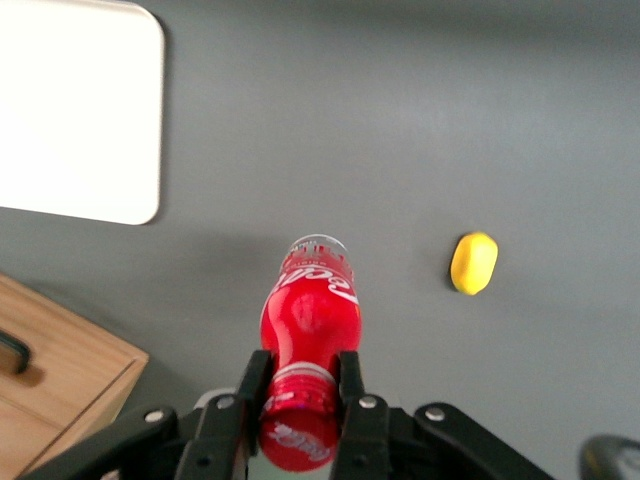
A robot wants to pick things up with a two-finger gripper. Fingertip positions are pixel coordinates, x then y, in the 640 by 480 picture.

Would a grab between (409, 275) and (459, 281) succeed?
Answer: No

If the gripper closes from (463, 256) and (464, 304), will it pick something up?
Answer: No

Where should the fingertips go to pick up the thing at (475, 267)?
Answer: [[441, 273], [499, 254]]

